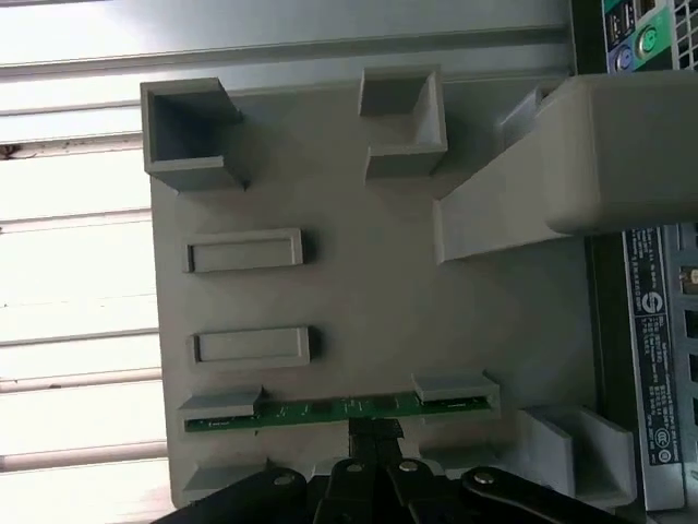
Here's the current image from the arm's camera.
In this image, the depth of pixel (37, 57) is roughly 0.223 meters.
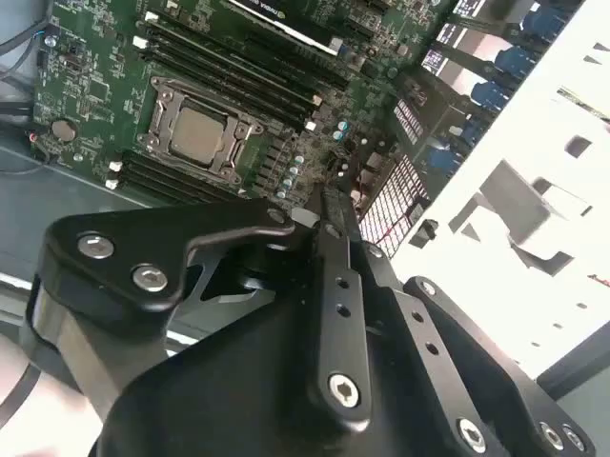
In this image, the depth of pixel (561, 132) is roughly 0.343 meters.
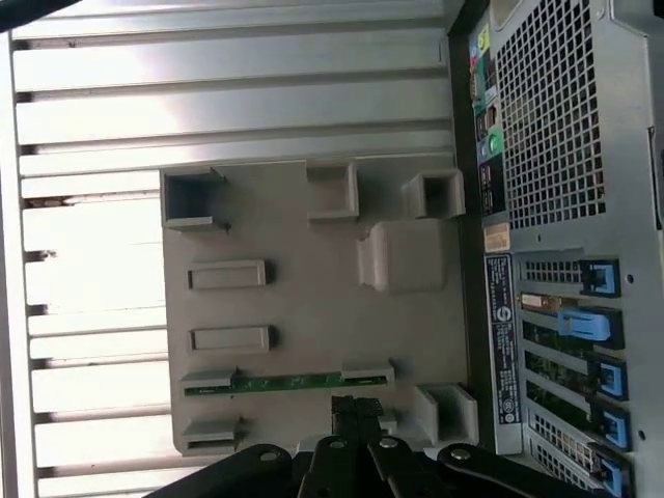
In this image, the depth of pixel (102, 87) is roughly 0.306 meters.
